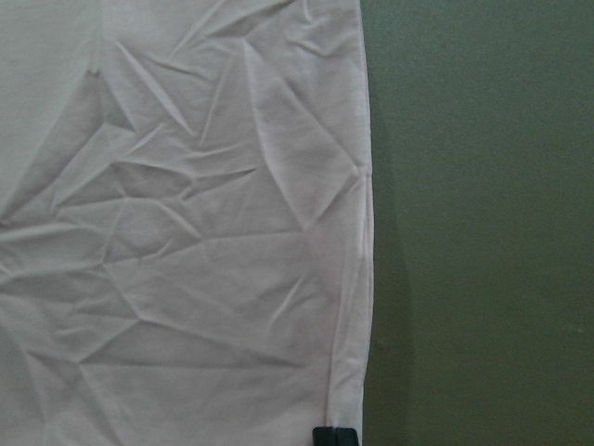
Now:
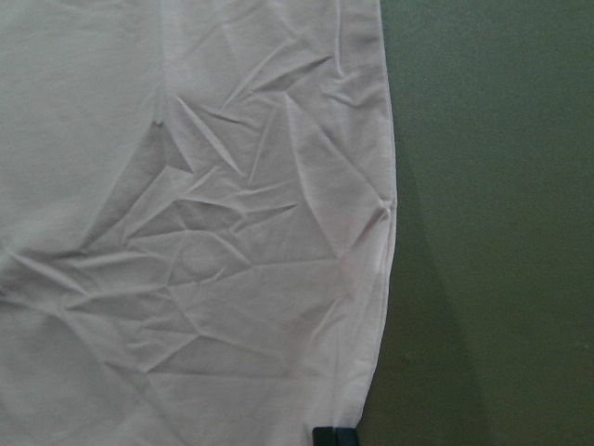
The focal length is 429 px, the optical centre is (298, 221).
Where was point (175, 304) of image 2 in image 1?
[113, 284]
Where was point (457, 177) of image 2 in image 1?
[439, 139]
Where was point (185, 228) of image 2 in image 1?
[124, 195]
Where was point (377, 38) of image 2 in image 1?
out of view
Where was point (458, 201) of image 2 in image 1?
[440, 165]
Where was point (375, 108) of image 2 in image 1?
[347, 58]
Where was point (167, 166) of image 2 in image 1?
[105, 123]
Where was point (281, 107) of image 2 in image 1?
[239, 55]
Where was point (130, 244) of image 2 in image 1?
[59, 214]
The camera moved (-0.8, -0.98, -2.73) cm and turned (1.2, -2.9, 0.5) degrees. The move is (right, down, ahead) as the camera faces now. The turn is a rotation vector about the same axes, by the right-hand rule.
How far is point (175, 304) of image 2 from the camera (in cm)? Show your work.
Same point in image 1: (113, 284)
Lens distortion: small
Corrected for the turn = (113, 284) rotated by (-1.2, 2.9, -0.5) degrees = (138, 293)
Shift in x = 138 - 175 = -37 px
Pixels from centre = 138 - 298 = -160 px
Depth = (focal length * move right - pixels from centre * move ahead) / shift = (429 * (-0.8) - (-160) * (-2.73)) / (-37) = (-343.2 - 436.8) / (-37) = -780 / (-37) = 21.1 cm
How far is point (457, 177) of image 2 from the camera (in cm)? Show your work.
Same point in image 1: (439, 139)
Lens distortion: small
Corrected for the turn = (439, 139) rotated by (-1.2, 2.9, -0.5) degrees = (462, 146)
Shift in y = 146 - 177 = -31 px
Pixels from centre = 146 - 221 = -75 px
Depth = (focal length * move down - pixels from centre * move ahead) / shift = (429 * (-0.98) - (-75) * (-2.73)) / (-31) = (-420.42 - 204.75) / (-31) = -625.17 / (-31) = 20.2 cm
